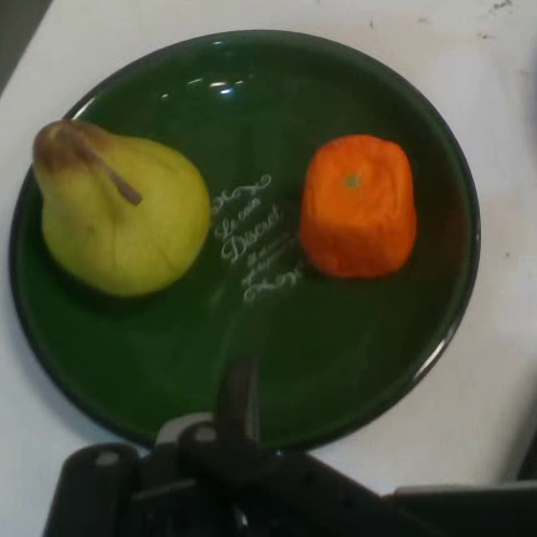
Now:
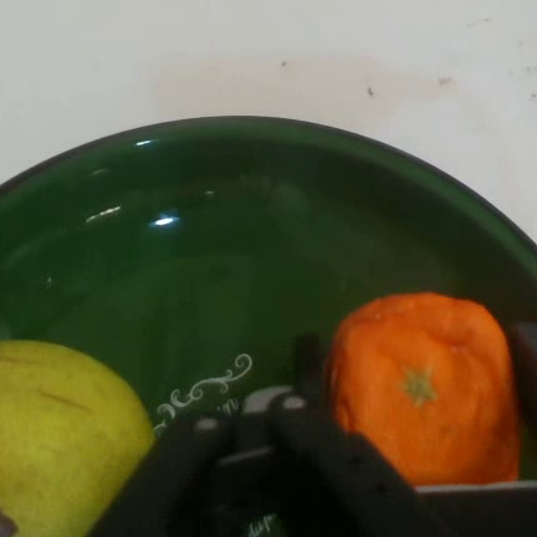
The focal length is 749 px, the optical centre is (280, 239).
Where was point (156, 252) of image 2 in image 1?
[221, 111]
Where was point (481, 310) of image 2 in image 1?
[396, 147]
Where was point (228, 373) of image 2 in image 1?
[256, 184]
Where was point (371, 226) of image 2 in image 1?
[353, 106]
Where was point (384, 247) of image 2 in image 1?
[360, 120]
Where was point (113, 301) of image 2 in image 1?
[193, 137]
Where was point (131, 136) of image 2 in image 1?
[212, 37]
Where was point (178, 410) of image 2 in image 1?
[224, 201]
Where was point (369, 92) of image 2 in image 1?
[371, 24]
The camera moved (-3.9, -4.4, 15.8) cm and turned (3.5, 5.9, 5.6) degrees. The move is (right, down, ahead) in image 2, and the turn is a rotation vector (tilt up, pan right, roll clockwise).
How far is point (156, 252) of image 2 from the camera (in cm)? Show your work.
Same point in image 1: (221, 111)
Lens distortion: small
Without the rotation = (221, 111) rotated by (-3.5, -5.9, -5.6) degrees = (133, 166)
Disparity in y = 166 − 252 = -86 px
Pixels from centre = 166 − 239 = -73 px
Depth = (focal length × move down − pixels from centre × move ahead) / disparity = (749 × (-4.4) − (-73) × 15.8) / (-86) = (-3295.6 − (-1153.4)) / (-86) = -2142.2 / (-86) = 24.9 cm
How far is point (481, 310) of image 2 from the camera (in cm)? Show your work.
Same point in image 1: (396, 147)
Lens distortion: small
Without the rotation = (396, 147) rotated by (-3.5, -5.9, -5.6) degrees = (311, 187)
Disparity in x = 311 − 481 = -170 px
Pixels from centre = 311 − 280 = 31 px
Depth = (focal length × move right − pixels from centre × move ahead) / disparity = (749 × (-3.9) − 31 × 15.8) / (-170) = (-2921.1 − 489.8) / (-170) = -3410.9 / (-170) = 20.1 cm
